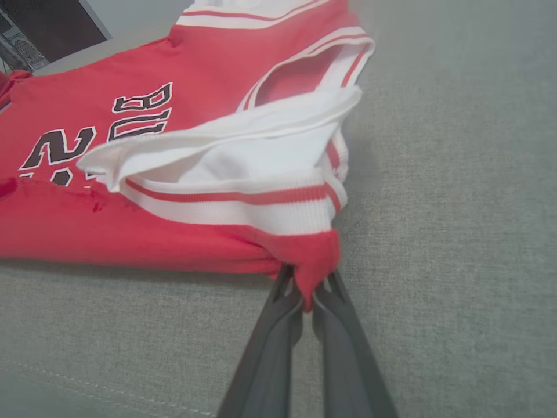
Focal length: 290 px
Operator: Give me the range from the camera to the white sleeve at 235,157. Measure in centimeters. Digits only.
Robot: 10.9
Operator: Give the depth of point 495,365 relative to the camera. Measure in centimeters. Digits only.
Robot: 8.8
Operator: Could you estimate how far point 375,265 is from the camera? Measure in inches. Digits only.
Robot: 4.6
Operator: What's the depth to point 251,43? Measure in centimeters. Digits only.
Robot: 21.5
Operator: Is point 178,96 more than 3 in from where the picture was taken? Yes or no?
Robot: yes
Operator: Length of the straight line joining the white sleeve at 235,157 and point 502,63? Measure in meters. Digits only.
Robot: 0.157
